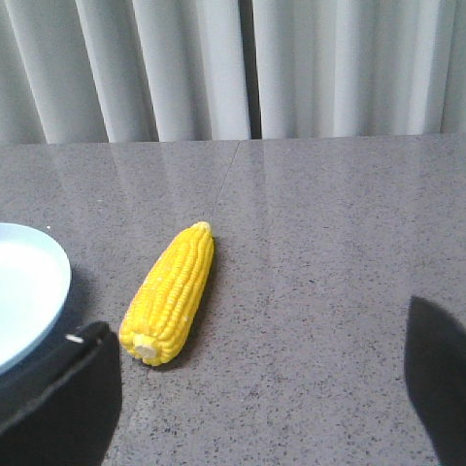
Prompt: From the wrist camera's view, which side of the corn faces toward the gripper: left or right?
Response: right

Prompt: Which border of the image, left or right, is farther from the corn?
Response: right

